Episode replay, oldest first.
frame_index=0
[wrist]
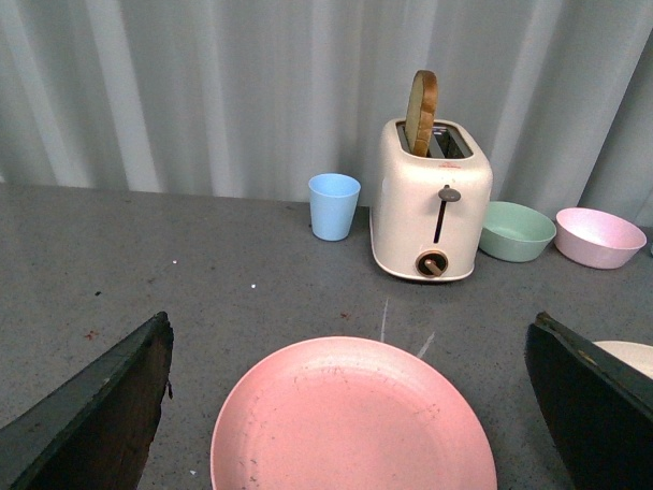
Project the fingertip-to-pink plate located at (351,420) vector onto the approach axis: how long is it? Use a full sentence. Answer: Looking down the gripper's axis, the fingertips are behind the pink plate located at (351,420) by 7.0 inches.
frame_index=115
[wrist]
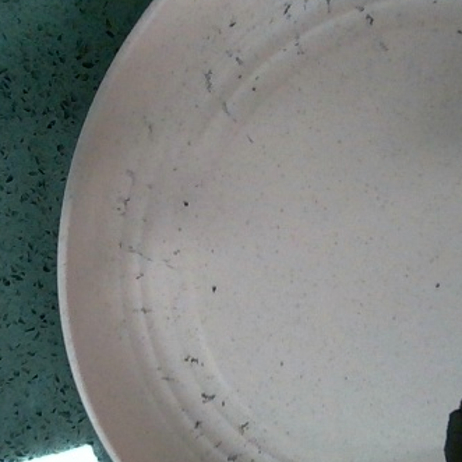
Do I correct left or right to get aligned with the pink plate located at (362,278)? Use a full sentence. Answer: Relative to the end effector, the pink plate located at (362,278) falls on the right.
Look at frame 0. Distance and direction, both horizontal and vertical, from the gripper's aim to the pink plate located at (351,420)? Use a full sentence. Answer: To line the gripper up with the pink plate located at (351,420), it should move 1.2 inches right and 10.6 inches down.
